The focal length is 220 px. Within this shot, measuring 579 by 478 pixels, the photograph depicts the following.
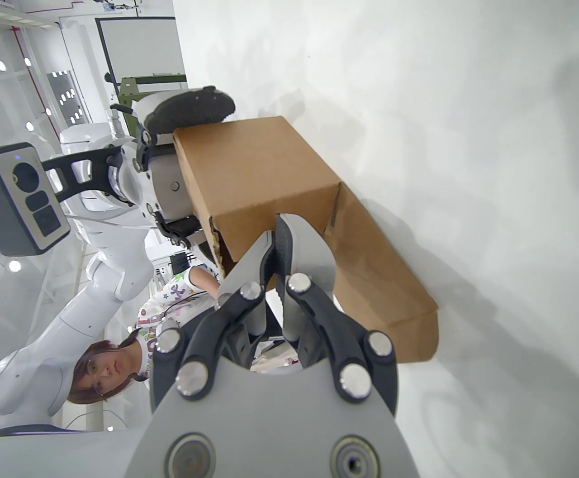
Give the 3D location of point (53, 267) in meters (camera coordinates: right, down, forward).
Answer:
(-4.976, 0.878, 4.266)

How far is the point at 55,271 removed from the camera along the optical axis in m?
4.30

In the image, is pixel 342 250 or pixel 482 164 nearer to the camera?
pixel 482 164

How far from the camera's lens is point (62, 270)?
446.9 cm

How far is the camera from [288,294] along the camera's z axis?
8.1 centimetres

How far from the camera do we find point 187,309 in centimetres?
83.1

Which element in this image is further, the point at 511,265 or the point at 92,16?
the point at 92,16

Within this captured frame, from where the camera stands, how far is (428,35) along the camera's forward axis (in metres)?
0.07

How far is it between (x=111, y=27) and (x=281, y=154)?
1.53 meters

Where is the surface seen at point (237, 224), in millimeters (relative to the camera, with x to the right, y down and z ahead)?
(-25, -1, 114)

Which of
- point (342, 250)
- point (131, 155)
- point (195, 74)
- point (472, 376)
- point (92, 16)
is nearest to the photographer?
point (472, 376)

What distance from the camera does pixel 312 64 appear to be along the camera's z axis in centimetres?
12.1

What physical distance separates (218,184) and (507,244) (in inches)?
4.95

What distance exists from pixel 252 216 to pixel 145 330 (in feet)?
3.01

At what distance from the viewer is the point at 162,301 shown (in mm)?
813

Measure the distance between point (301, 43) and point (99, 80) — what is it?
6726 millimetres

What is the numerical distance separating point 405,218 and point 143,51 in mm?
1566

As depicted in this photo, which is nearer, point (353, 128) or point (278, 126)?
point (353, 128)

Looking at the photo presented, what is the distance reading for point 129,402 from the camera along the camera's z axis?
2786 mm

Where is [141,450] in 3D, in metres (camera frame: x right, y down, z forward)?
(-0.032, 0.051, 0.043)

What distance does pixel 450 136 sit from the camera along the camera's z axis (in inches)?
2.84

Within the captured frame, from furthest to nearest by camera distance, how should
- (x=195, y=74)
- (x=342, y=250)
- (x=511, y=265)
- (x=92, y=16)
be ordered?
(x=92, y=16)
(x=195, y=74)
(x=342, y=250)
(x=511, y=265)
